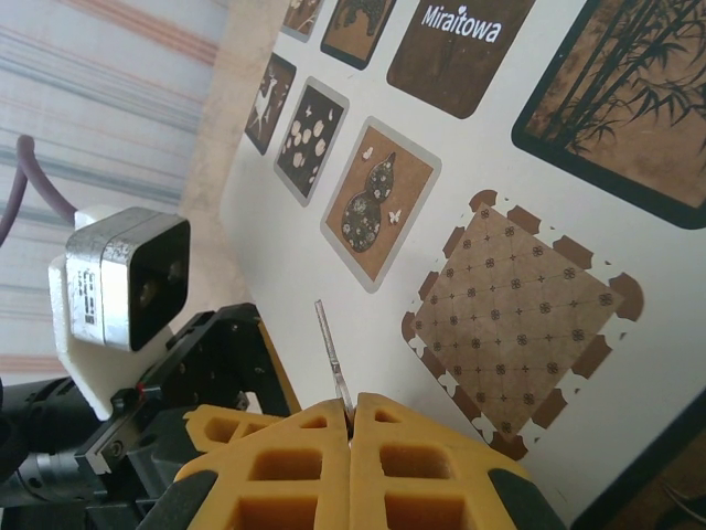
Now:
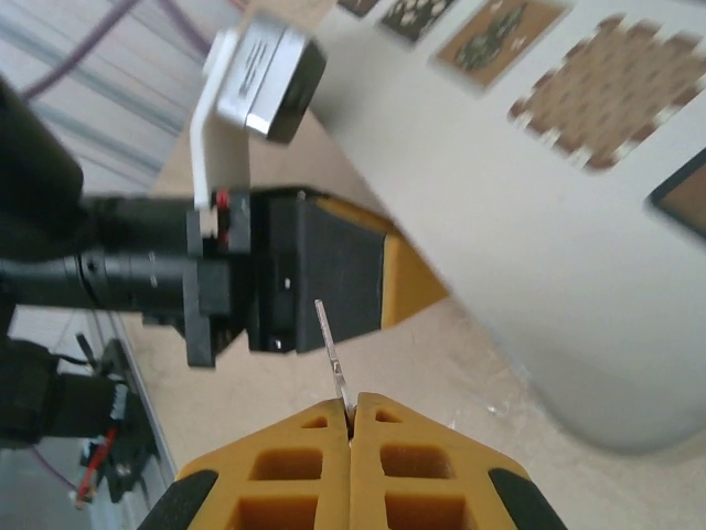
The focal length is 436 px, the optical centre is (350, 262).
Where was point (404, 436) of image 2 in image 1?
on the gripper
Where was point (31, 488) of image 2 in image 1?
out of view
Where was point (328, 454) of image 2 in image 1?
on the gripper
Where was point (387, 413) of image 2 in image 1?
on the gripper
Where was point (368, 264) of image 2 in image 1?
hidden
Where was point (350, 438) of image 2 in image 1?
on the gripper
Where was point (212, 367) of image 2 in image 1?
out of view
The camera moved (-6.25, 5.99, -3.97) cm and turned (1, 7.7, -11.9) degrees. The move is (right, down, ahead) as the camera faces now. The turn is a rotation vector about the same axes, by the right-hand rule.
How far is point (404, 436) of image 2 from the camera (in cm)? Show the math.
Same point in image 1: it moves with the camera, so can't triangulate
Depth by eye ≈ 7.4 cm
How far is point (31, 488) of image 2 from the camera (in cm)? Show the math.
Same point in image 1: out of view, so can't triangulate
Depth by eye ≈ 55.6 cm
